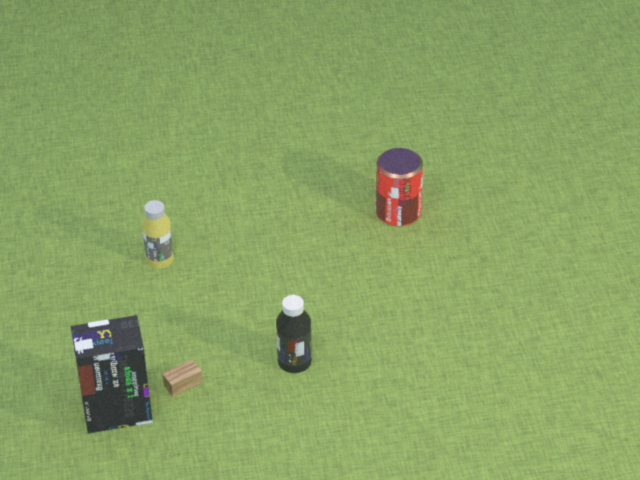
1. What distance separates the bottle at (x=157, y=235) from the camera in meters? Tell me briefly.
Around 2.63 m.
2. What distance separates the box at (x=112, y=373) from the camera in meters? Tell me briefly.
Around 2.35 m.
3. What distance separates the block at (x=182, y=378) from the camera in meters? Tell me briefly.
Around 2.47 m.
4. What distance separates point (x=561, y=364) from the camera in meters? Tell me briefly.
Around 2.52 m.
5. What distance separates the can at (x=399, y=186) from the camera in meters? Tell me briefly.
Around 2.68 m.
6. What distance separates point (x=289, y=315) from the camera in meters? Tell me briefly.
Around 2.44 m.
